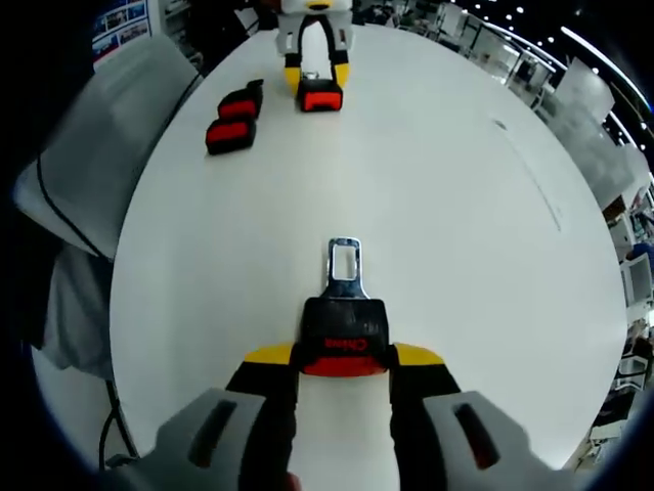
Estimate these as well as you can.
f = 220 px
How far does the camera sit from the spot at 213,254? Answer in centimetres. 15.1 centimetres
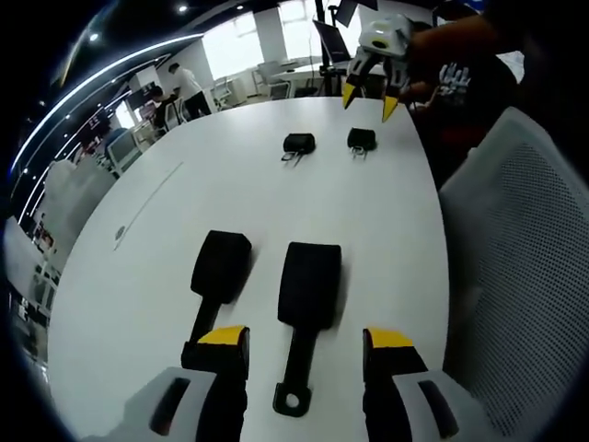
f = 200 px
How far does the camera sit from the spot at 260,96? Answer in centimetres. 309.9 centimetres
